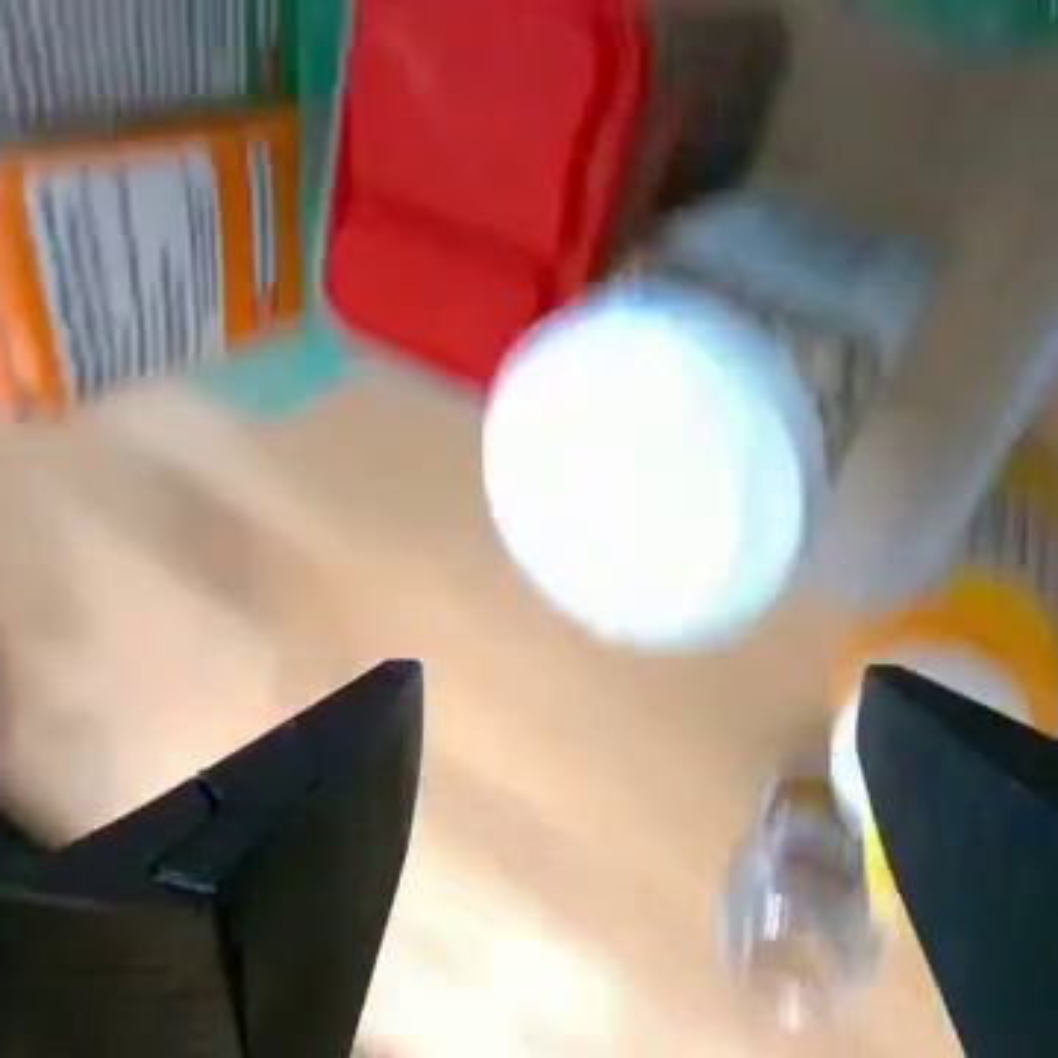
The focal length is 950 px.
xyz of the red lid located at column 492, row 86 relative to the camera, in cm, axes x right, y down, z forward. (-0.8, -6.5, 13.5)
